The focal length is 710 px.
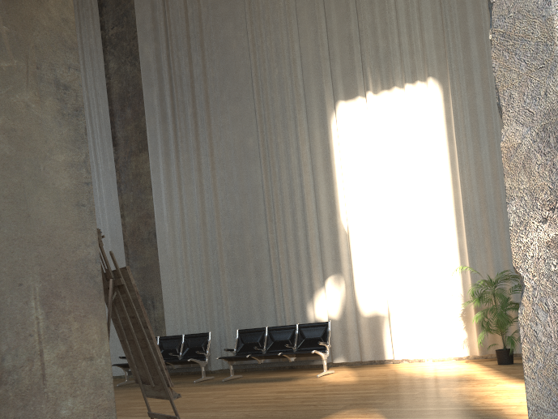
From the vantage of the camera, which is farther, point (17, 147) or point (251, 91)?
point (251, 91)

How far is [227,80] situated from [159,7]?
2.24 metres

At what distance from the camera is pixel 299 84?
1273cm

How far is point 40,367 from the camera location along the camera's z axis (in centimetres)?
438

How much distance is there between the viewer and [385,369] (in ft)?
35.6

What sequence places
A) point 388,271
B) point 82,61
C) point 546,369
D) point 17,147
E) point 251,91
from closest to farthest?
point 546,369, point 17,147, point 388,271, point 251,91, point 82,61

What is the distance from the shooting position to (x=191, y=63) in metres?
14.0

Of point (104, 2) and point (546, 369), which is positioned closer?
point (546, 369)

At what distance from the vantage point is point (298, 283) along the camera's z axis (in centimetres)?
1245

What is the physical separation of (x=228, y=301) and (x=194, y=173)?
250cm

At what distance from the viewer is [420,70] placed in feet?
38.0

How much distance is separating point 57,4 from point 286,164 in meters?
7.83

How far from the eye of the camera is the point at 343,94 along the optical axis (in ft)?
40.1

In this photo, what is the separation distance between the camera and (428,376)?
929 centimetres

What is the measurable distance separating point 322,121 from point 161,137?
11.5 ft

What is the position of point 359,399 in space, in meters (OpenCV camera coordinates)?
(0.91, 2.13, 7.81)

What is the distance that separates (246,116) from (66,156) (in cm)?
843

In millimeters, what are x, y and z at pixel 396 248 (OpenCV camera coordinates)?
(1907, 632, 11554)

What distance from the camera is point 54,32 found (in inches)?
198

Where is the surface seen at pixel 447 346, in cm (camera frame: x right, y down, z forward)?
(265, 214, 1095)

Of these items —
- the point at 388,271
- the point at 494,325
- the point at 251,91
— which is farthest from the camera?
the point at 251,91

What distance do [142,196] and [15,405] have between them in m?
10.6

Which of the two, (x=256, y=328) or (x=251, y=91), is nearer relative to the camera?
(x=256, y=328)
